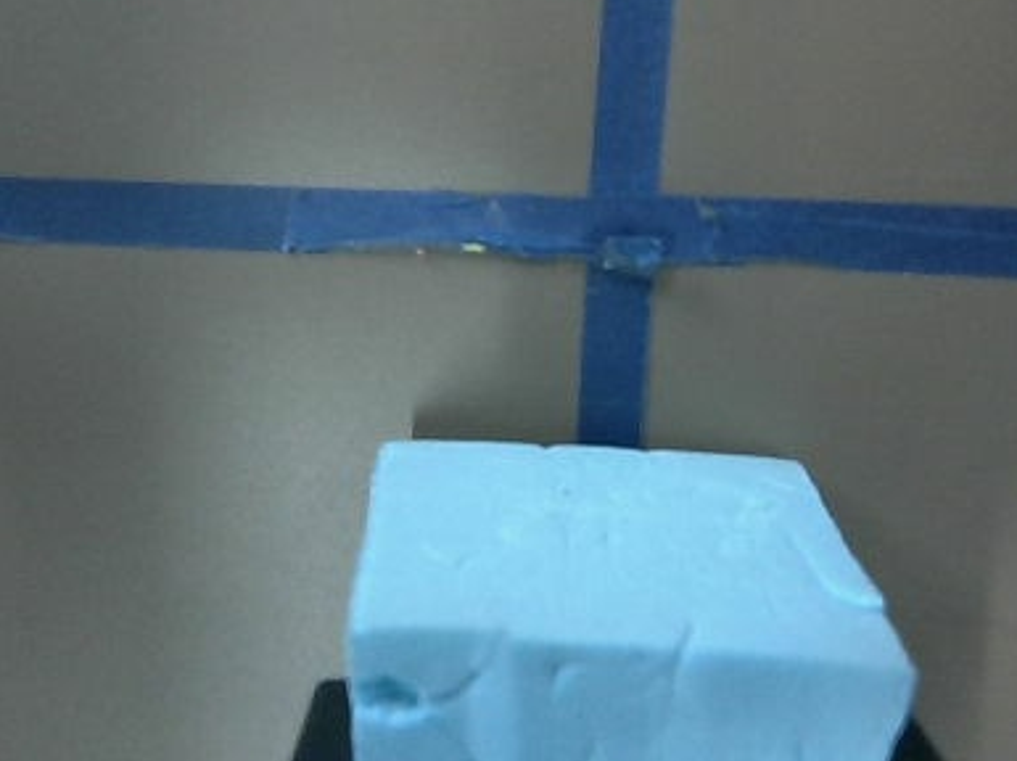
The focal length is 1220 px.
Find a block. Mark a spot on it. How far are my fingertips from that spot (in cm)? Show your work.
Where the fingertips would meet: at (600, 746), depth ≈ 16.0 cm
Block: at (635, 672), depth ≈ 12.7 cm
Ahead = object depth - fingertip depth = 12.7 - 16.0 = -3.3 cm
Right of the fingertips ≈ 0.1 cm
Down from the fingertips ≈ -2.0 cm
Total distance = √(ahead² + right² + down²) = √((-3.3)² + 0.1² + (-2.0)²) = 3.9 cm
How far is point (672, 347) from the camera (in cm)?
18.2
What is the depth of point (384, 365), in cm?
18.7
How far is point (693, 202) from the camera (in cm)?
17.8
